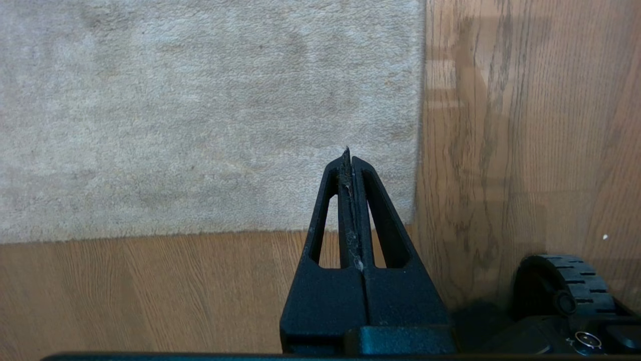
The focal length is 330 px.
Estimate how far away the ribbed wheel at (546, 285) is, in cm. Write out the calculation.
Actual size: about 13.2 cm
Edges: (514, 287), (604, 282)
Size in the image = sqrt((604 - 514)^2 + (287 - 282)^2) = 90 px
Distance from the camera = focal length * actual size / size in the image = 330 * 13.2 / 90 = 48.4 cm
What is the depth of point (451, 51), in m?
0.446
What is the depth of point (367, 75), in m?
0.450
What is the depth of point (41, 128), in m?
0.492
